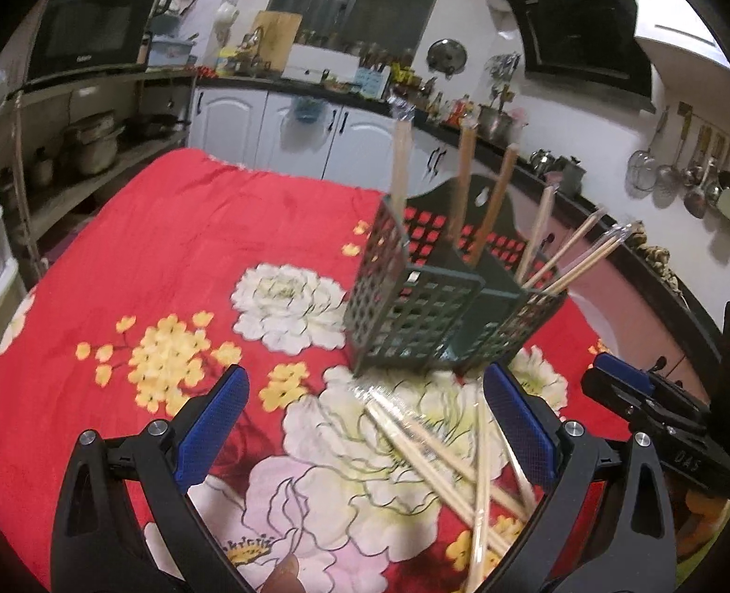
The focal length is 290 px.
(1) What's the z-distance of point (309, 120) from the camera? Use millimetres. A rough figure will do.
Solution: 1265 millimetres.
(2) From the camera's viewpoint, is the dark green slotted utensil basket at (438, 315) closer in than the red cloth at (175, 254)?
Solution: Yep.
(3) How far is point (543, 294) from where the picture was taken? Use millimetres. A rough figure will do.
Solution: 210 millimetres.
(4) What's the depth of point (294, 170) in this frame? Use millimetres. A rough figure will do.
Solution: 1509 millimetres.
